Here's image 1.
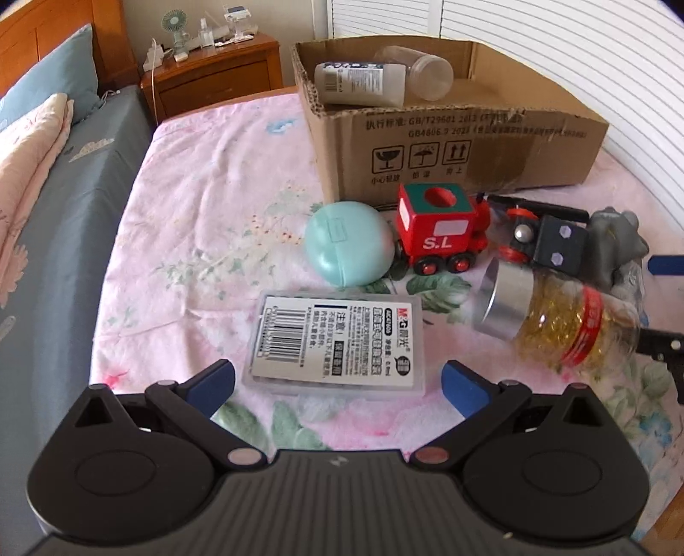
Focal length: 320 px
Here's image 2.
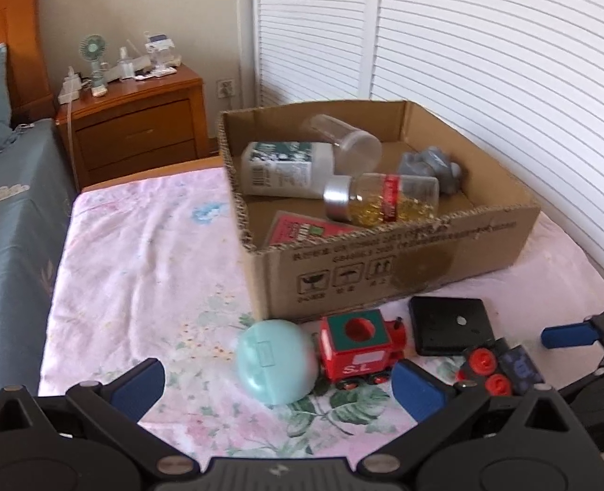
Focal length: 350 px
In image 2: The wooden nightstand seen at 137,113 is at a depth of ninety-two centimetres.
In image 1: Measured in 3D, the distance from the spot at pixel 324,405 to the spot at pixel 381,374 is three centimetres.
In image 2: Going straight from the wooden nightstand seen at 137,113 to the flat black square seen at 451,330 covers one hundred two centimetres.
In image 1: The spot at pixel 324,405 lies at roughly fourteen centimetres from the camera.
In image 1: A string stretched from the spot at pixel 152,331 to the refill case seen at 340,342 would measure eleven centimetres.
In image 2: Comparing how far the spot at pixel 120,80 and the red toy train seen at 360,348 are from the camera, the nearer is the red toy train seen at 360,348.
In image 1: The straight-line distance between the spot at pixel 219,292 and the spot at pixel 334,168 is ten centimetres.
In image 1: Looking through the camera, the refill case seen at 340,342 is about fifteen centimetres away.
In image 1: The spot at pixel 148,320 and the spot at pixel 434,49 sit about forty-three centimetres from each other.
